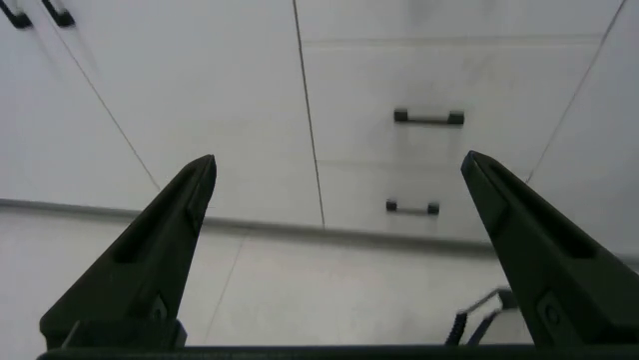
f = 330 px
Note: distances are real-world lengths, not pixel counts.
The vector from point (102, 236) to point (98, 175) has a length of 23.9 centimeters.
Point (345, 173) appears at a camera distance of 63.1 centimeters.
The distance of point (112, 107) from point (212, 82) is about 23.3 centimeters.
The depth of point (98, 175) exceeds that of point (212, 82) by 24.3 centimeters.
